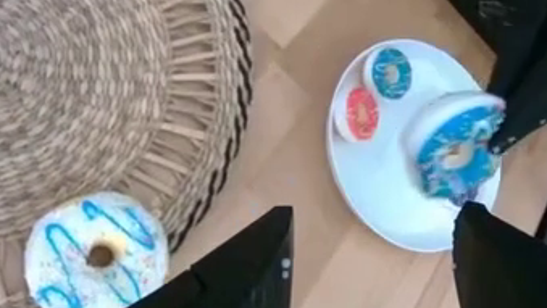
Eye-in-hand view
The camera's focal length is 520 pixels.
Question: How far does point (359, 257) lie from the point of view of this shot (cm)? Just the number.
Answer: 44.2

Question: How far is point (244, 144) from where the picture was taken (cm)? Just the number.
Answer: 41.9

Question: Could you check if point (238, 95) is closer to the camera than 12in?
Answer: no

